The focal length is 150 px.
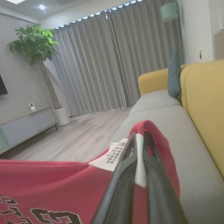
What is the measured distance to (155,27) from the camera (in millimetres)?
3213

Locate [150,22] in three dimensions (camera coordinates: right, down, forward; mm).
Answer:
(794, -1864, 3227)

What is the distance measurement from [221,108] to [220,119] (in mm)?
40

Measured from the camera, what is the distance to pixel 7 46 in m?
3.030

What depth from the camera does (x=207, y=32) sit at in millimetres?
1419

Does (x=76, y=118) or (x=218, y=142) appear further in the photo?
(x=76, y=118)

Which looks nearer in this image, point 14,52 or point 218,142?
point 218,142

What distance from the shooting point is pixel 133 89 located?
369.0 cm

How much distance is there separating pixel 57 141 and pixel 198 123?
2.219 meters

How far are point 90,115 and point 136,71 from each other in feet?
4.956

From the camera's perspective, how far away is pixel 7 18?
10.375ft

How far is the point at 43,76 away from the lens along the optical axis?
3.426 metres

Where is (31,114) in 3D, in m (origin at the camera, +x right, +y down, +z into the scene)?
(-1.300, 0.047, 2.740)

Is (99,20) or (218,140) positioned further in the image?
(99,20)

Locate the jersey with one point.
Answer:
[18, 183]

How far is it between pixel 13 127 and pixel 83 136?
97.0 cm

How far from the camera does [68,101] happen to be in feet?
14.168

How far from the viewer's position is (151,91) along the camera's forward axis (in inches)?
106.23
